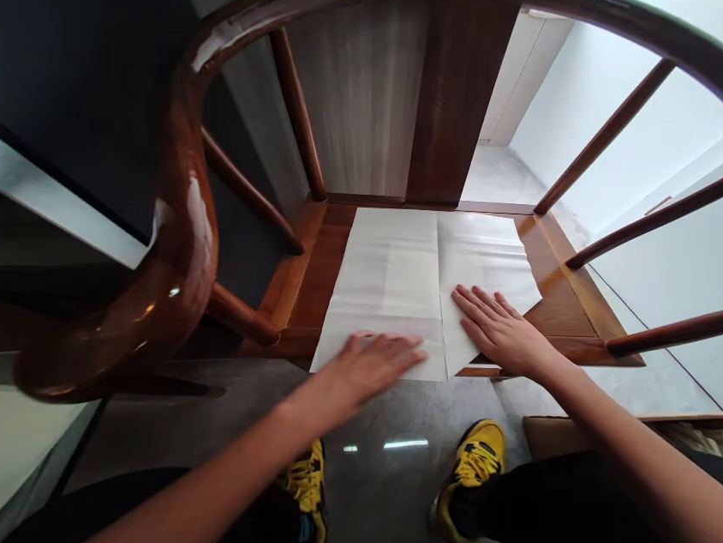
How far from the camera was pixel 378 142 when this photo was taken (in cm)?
56.8

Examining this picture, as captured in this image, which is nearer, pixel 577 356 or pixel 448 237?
pixel 577 356

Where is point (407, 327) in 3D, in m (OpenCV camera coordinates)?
(0.068, 0.108, 0.395)

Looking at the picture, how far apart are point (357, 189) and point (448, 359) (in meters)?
0.57

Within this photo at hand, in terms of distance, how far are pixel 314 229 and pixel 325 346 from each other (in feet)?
0.98

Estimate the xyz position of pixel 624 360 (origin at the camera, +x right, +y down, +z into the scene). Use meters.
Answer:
(0.386, 0.175, 0.363)

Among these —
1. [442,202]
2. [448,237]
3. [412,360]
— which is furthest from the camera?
[442,202]

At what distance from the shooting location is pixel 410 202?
1.947 ft

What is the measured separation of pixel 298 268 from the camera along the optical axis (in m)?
0.48

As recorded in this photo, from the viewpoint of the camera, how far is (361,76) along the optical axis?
453mm

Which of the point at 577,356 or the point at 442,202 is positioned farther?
the point at 442,202

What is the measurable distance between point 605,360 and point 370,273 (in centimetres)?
39.5

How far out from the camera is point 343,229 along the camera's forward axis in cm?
54.4

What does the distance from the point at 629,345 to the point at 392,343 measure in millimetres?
328

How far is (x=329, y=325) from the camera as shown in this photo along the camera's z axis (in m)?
0.40

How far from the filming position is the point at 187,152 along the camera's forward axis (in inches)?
9.04

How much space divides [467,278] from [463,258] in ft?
0.19

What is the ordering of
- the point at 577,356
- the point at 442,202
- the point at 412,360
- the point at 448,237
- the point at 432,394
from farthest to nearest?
the point at 432,394
the point at 442,202
the point at 448,237
the point at 577,356
the point at 412,360

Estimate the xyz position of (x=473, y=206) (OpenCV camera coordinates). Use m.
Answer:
(0.316, -0.242, 0.726)

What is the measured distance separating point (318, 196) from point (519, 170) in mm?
1714

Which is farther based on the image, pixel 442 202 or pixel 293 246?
pixel 442 202

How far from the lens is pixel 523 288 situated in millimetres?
440

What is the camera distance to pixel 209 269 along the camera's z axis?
21.2 cm
